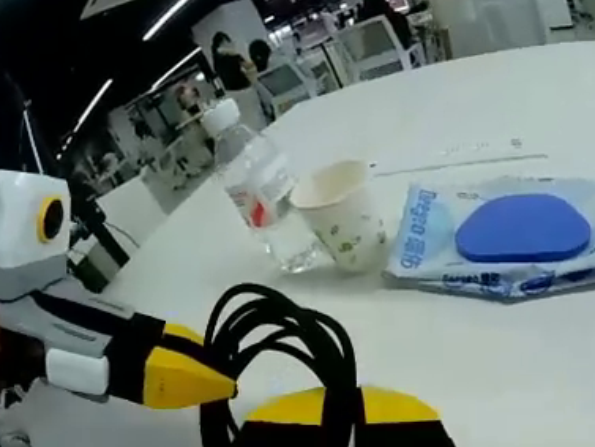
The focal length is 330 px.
1. From the camera, how far is pixel 471,195?
a. 0.27 m
b. 0.54 m
a
2. From the camera, how far is pixel 174,397?
a. 0.08 m
b. 0.14 m
b
3. From the camera, how far is pixel 516,144?
a. 0.32 m
b. 0.19 m
a
